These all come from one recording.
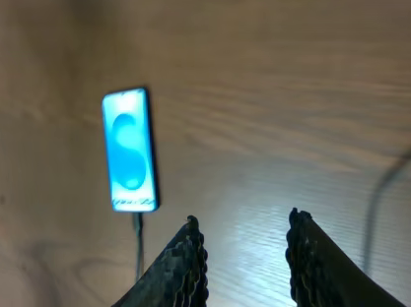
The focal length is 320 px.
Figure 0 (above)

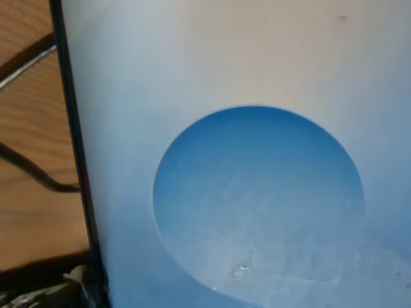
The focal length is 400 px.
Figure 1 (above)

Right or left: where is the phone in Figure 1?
right
